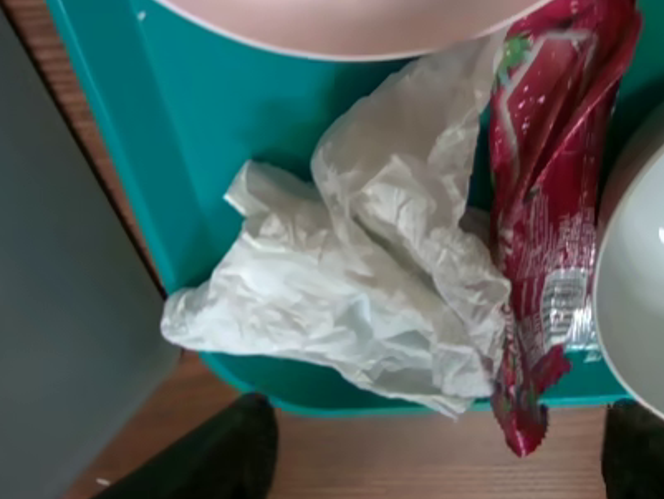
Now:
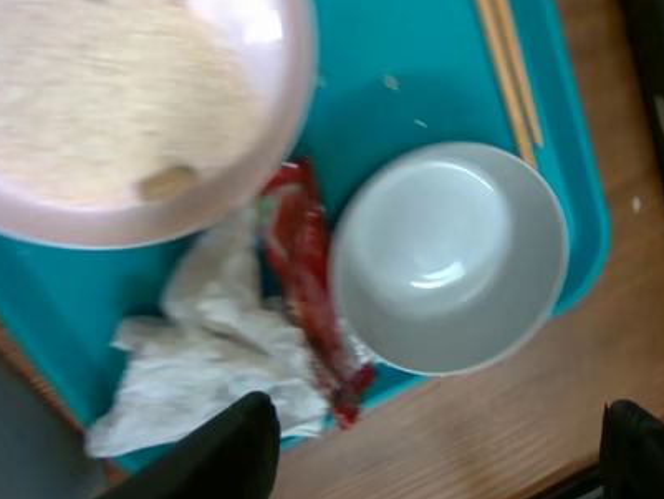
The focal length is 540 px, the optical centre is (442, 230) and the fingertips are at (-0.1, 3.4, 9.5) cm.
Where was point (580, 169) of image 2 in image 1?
out of view
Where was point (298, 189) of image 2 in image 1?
[586, 42]
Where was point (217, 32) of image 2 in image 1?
out of view
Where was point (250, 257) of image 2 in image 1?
[474, 136]
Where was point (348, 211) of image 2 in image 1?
[661, 122]
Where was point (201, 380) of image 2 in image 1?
[329, 291]
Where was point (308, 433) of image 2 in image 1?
[445, 410]
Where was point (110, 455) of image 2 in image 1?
[183, 344]
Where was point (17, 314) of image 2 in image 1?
[111, 106]
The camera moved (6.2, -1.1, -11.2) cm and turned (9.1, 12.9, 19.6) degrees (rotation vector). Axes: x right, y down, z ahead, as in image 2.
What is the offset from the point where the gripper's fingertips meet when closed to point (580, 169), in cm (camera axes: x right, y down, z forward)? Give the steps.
Match in image 1: out of view, so can't triangulate
Depth ~ 30.9 cm
Right of the camera = (x - centre x) * depth / focal length = (580 - 442) * 30.9 / 540 = 7.9 cm
Down from the camera = (y - centre y) * depth / focal length = (169 - 230) * 30.9 / 540 = -3.5 cm
From the fingertips = (right, down, depth) - fingertips = (7.9, -3.5, 30.9) - (-0.1, 3.4, 9.5) = (8.0, -6.9, 21.4) cm
Between the fingers? no
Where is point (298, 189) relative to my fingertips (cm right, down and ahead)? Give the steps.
Match in image 1: (586, 42)
Lens distortion: small
With the camera's turn undone = (586, 42) rotated by (-9.1, -12.9, -19.6) degrees = (408, 121)
Disparity in x = 408 - 298 = 110 px
Pixels from centre = 408 - 442 = -34 px
Depth = (focal length * move right - pixels from centre * move ahead) / disparity = (540 * 6.2 - (-34) * (-11.2)) / 110 = (3348 - 380.8) / 110 = 2967.2 / 110 = 27.0 cm
Right of the camera = (x - centre x) * depth / focal length = (298 - 442) * 27.0 / 540 = -7.2 cm
Down from the camera = (y - centre y) * depth / focal length = (189 - 230) * 27.0 / 540 = -2.0 cm
From the fingertips = (right, down, depth) - fingertips = (-7.2, -2.0, 27.0) - (-0.1, 3.4, 9.5) = (-7.1, -5.4, 17.5) cm
Between the fingers? no
